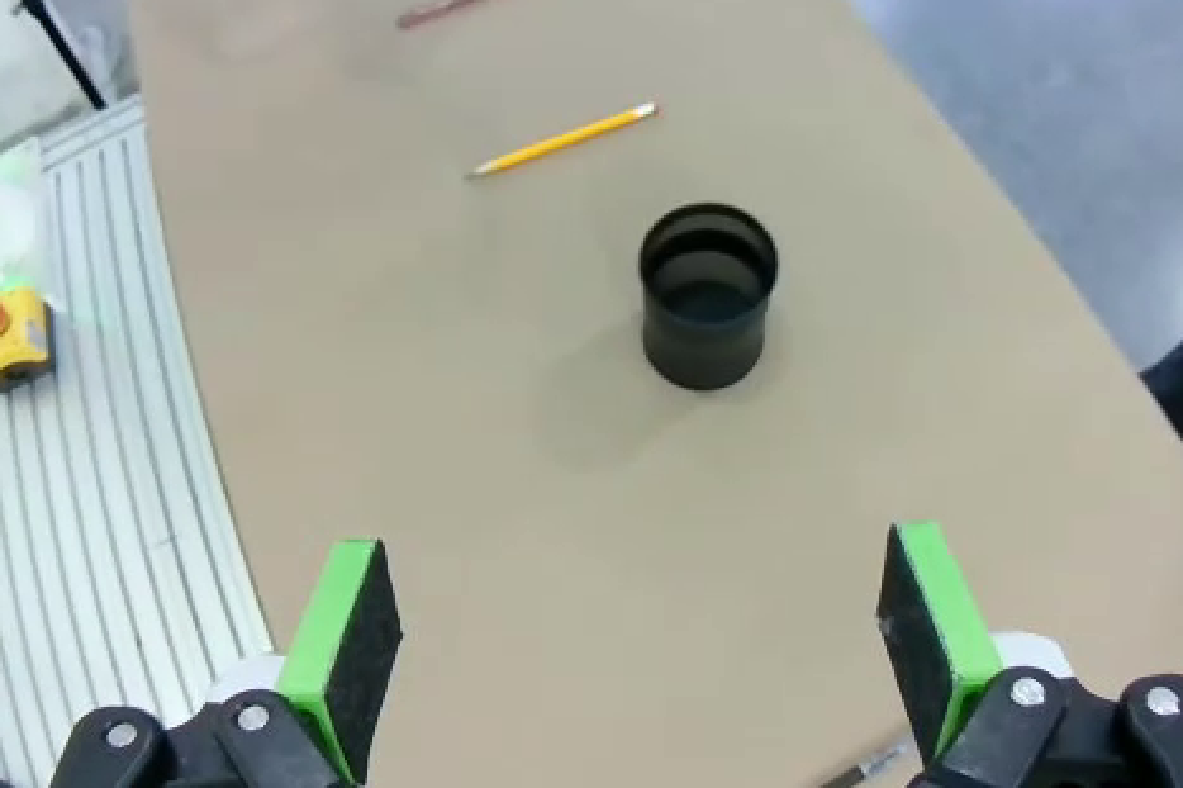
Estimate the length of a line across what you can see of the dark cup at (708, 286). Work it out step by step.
True span ≈ 11.9 cm
Edge pixels: (708, 203), (708, 388)
Span in the image = 388 − 203 = 185 px
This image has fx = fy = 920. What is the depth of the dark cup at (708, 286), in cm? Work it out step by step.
Distance from the camera = focal length × true span ÷ span in the image = 920 × 11.9 ÷ 185 = 59.2 cm
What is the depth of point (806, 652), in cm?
51.6
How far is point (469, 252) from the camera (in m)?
0.660
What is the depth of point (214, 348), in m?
0.634
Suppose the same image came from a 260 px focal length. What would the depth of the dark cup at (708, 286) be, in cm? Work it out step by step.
Distance from the camera = focal length × true span ÷ span in the image = 260 × 11.9 ÷ 185 = 16.7 cm
